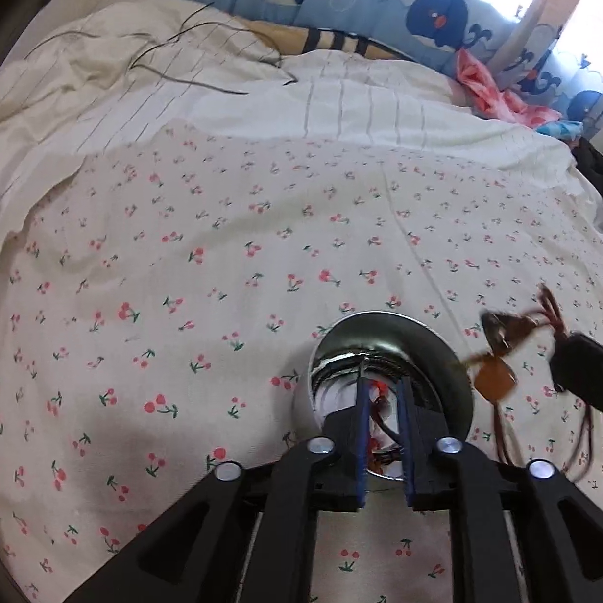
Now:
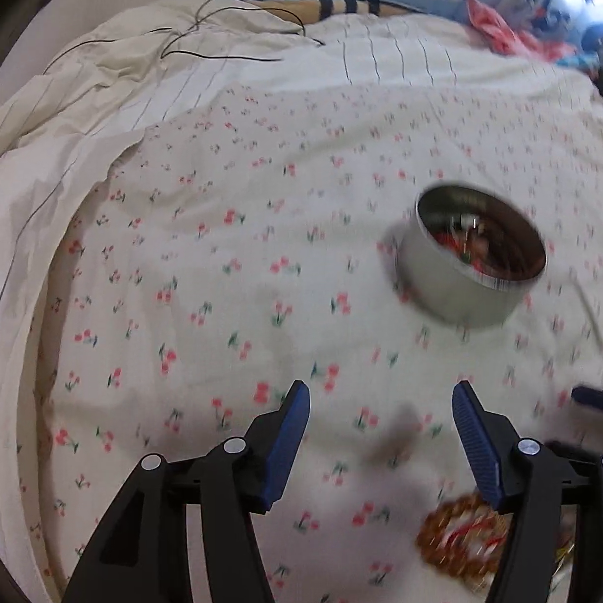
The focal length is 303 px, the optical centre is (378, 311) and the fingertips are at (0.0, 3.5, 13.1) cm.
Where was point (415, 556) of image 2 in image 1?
out of view
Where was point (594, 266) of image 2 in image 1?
[538, 398]
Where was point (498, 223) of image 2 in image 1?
[424, 360]
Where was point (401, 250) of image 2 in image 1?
[298, 389]
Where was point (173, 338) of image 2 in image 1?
[61, 457]
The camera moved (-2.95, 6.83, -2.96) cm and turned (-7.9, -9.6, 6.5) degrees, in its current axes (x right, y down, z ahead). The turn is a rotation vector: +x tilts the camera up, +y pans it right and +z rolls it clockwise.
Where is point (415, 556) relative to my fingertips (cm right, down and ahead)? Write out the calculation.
Match in image 1: out of view, so can't triangulate
Depth: about 11.2 cm
Right of the camera: about 1.8 cm
Down from the camera: about 12.1 cm
Offset = (right, down, depth) - fingertips = (1.8, 12.1, 11.2) - (0.0, 3.5, 13.1) = (1.8, 8.6, -1.9) cm
Would closing now pinch that exact spot? no
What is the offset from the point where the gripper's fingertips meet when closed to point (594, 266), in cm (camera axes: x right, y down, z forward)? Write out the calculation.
Match in image 1: (538, 398)
Lens distortion: too large to triangulate
Depth: about 23.1 cm
Right of the camera: about 20.5 cm
Down from the camera: about -4.2 cm
Offset = (right, down, depth) - fingertips = (20.5, -4.2, 23.1) - (0.0, 3.5, 13.1) = (20.5, -7.7, 10.0) cm
Would closing now pinch that exact spot? no
